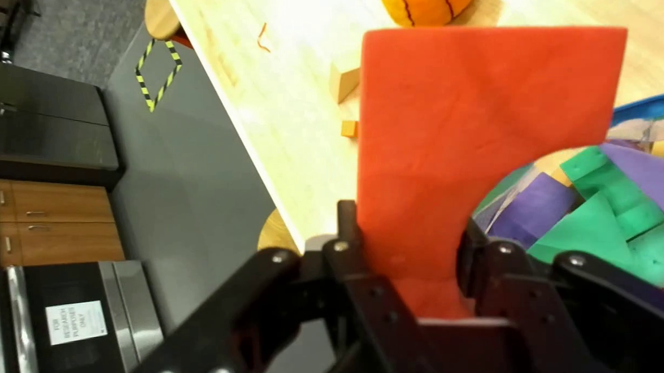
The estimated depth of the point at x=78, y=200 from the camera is 2422 mm.
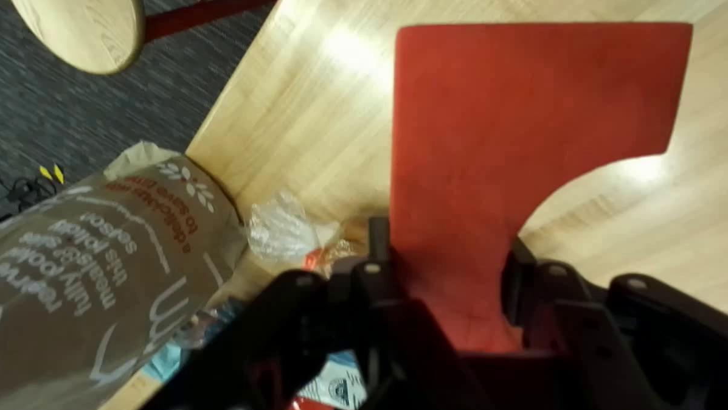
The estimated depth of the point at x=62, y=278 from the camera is 340 mm.
